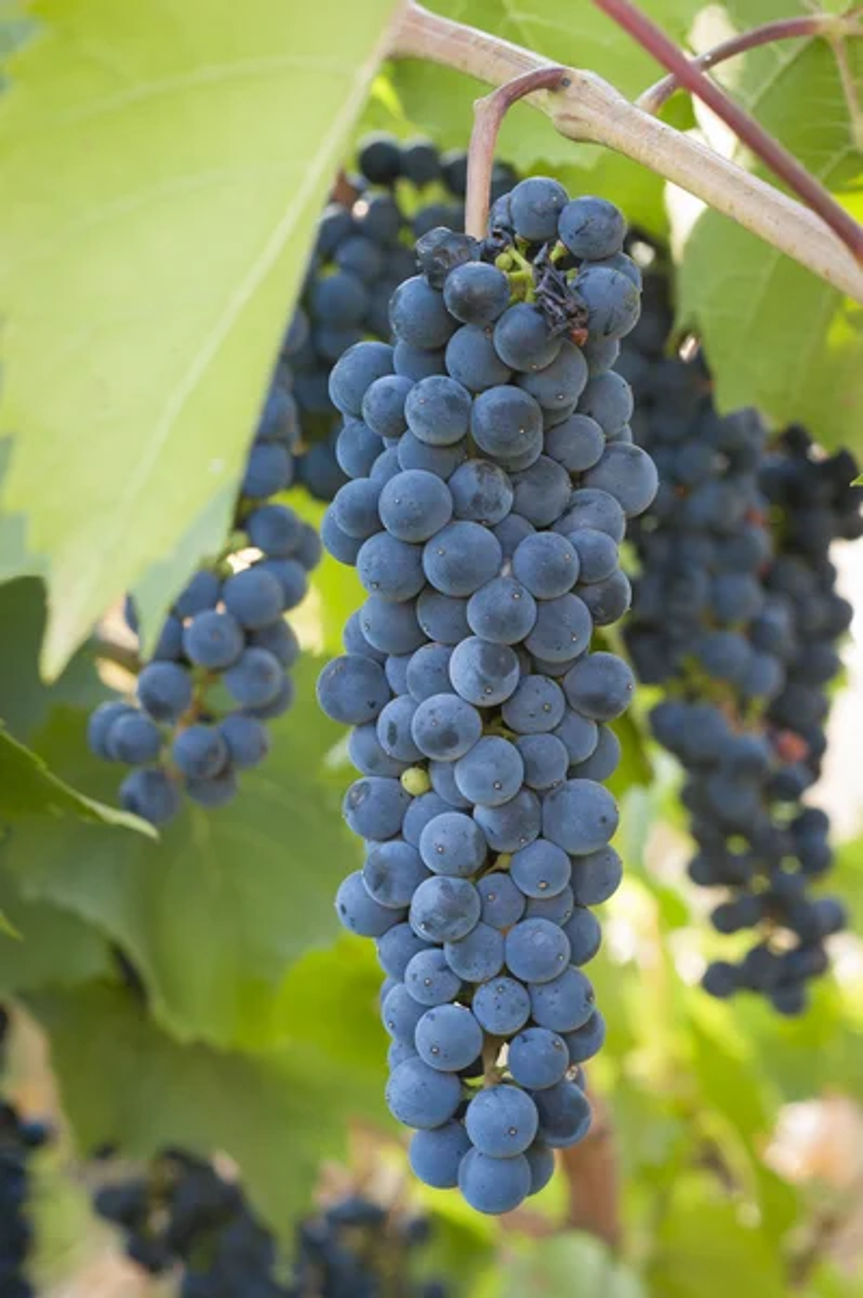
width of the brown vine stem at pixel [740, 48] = 0.4 centimetres
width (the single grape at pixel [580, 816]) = 1.4 centimetres
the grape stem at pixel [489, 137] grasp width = 0.5 centimetres
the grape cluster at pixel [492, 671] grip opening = 5.7 centimetres
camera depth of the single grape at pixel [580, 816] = 41.9 centimetres
